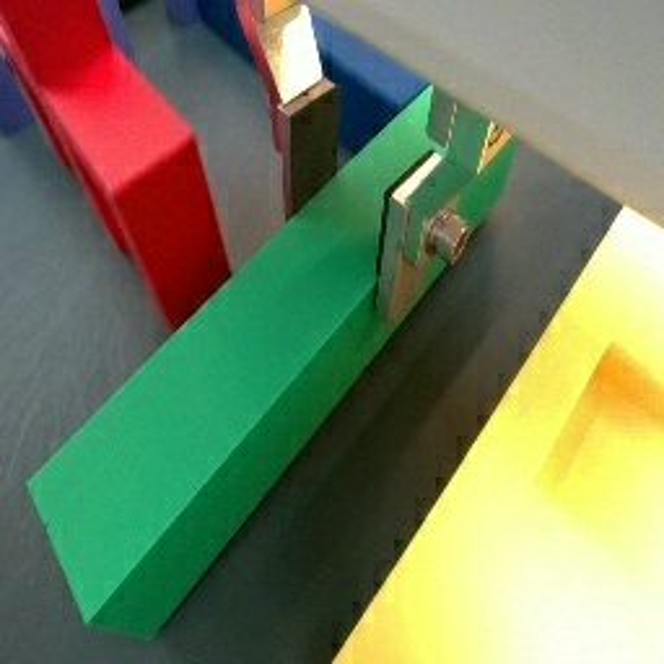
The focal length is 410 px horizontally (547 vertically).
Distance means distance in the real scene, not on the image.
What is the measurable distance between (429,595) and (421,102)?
139 millimetres

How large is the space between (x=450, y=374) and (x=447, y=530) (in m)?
0.08

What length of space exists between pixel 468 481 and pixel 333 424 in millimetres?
72

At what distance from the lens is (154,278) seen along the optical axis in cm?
14.6

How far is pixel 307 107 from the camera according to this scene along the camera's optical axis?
0.13 m

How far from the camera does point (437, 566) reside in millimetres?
84

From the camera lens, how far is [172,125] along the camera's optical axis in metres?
0.13

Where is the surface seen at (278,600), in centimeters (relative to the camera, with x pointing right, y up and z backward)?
(-1.5, -6.5, -13.2)

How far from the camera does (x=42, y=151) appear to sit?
24.2cm

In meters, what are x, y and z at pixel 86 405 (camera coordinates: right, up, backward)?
(-0.098, -0.022, -0.166)

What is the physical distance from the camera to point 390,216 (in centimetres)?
10.9

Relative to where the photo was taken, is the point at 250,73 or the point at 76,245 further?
the point at 250,73

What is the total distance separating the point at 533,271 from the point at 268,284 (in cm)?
12.7

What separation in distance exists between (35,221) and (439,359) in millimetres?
216

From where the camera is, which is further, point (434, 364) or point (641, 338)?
point (434, 364)

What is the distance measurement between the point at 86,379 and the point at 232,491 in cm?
9.4

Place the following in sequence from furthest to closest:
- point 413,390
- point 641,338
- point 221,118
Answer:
1. point 221,118
2. point 413,390
3. point 641,338

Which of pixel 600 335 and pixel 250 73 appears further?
pixel 250 73

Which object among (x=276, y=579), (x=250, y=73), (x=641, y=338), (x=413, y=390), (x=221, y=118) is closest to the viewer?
(x=641, y=338)

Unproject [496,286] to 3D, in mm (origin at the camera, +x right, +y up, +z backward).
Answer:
(78, 16, -183)

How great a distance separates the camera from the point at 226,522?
0.411ft

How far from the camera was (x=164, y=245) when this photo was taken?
0.14 meters

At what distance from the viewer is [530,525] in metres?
0.09
